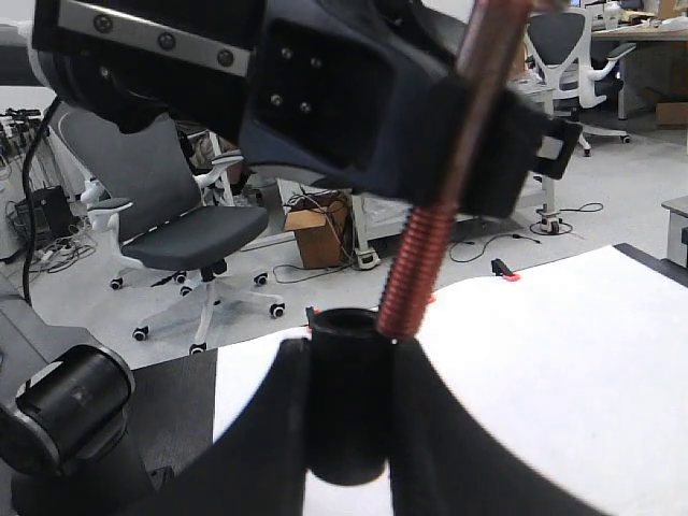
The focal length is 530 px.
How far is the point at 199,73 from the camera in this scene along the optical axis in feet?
0.49

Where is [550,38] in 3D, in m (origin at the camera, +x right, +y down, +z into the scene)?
(1.293, -1.260, 3.393)

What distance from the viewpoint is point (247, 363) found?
660 mm

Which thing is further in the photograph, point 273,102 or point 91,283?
point 91,283

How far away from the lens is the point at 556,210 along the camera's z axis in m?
2.52

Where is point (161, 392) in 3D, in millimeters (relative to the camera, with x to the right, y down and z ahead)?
(-225, 190, 639)

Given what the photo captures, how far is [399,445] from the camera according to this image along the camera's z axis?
104mm

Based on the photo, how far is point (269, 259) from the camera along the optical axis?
9.016 ft

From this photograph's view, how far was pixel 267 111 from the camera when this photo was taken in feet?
0.43

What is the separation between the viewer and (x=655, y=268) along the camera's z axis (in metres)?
0.71

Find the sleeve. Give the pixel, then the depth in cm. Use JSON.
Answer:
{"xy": [347, 429], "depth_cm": 10.7}

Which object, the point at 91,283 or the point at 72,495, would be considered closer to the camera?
the point at 72,495

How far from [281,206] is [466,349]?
2.80m

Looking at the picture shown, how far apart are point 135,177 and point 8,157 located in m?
1.89

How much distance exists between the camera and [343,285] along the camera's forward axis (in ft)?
7.61

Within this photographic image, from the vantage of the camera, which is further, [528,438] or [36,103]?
[36,103]

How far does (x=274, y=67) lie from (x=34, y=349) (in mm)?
387

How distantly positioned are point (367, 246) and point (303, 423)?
2365mm
